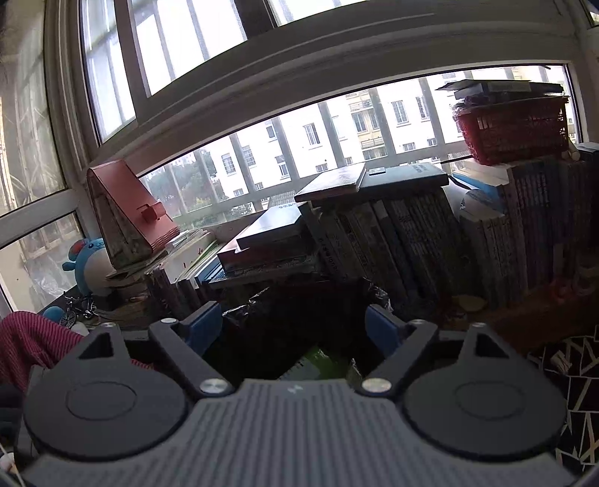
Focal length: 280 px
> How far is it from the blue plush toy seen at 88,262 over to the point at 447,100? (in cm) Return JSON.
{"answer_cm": 90.8}
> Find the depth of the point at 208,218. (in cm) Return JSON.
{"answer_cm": 70.3}
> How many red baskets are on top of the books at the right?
There is one red basket.
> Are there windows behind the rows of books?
Yes, there are.
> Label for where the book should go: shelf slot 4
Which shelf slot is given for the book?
The book should go in shelf slot 4.
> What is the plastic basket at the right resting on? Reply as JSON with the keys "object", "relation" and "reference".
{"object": "plastic basket", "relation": "on", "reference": "books"}
